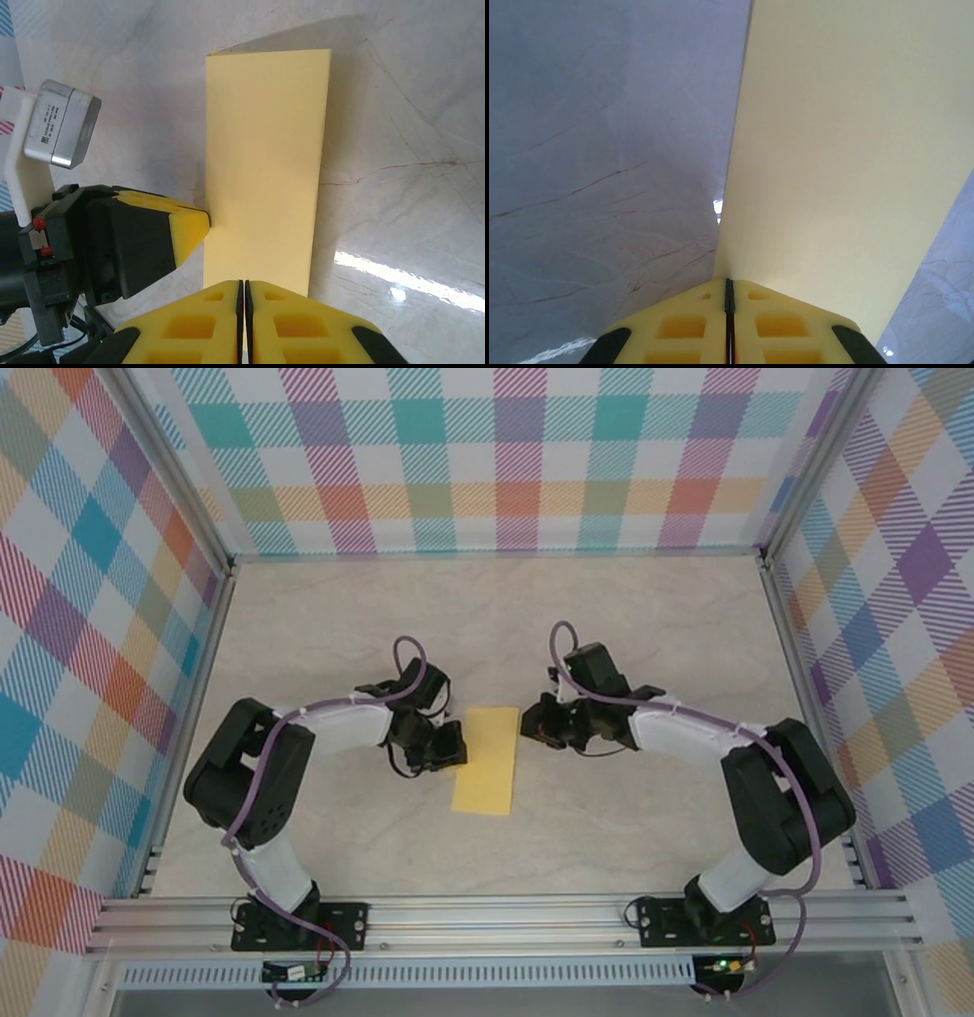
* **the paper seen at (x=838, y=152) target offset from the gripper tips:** Right 0.034 m, then up 0.040 m, then forward 0.021 m
